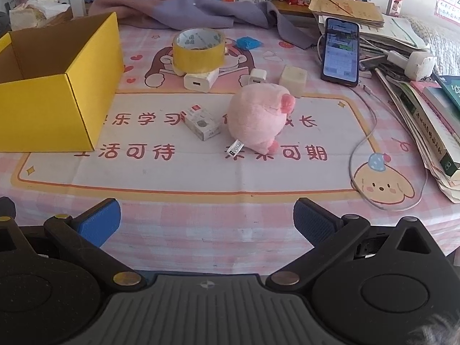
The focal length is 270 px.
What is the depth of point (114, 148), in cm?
33.4
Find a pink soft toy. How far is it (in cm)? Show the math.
Location: (259, 108)
Opposite edges: (245, 146), (270, 83)
Span in pixels = √((270 − 245)² + (146 − 83)²) = 68 px
Actual span ≈ 7.8 cm
Distance = focal length × actual span ÷ span in pixels = 270 × 7.8 ÷ 68 = 31.0 cm
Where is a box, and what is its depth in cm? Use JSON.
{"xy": [39, 90], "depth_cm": 25.4}
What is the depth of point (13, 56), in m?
0.415
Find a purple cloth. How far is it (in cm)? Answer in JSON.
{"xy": [189, 11], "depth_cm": 59.0}
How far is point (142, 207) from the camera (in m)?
0.273
